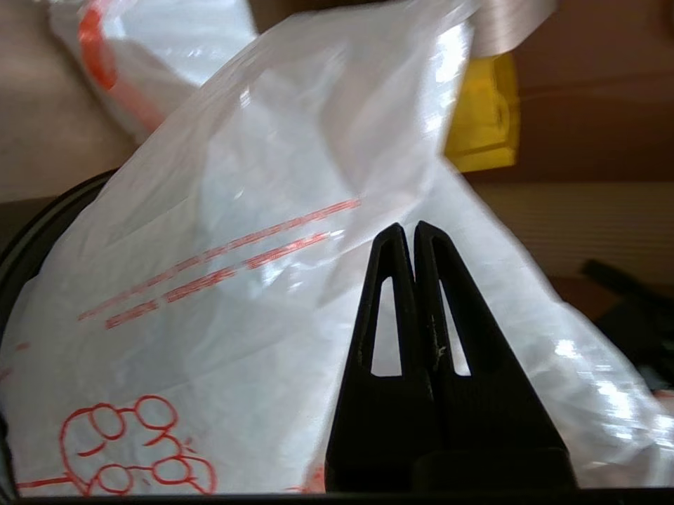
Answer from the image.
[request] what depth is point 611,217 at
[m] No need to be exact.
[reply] 0.65 m.
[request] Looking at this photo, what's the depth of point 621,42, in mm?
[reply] 749 mm.
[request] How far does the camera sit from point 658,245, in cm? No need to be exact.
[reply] 61 cm.
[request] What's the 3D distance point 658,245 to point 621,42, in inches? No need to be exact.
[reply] 15 in.
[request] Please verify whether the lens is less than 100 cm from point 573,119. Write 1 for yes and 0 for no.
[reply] 1
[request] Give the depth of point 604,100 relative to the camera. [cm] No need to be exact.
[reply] 81 cm.
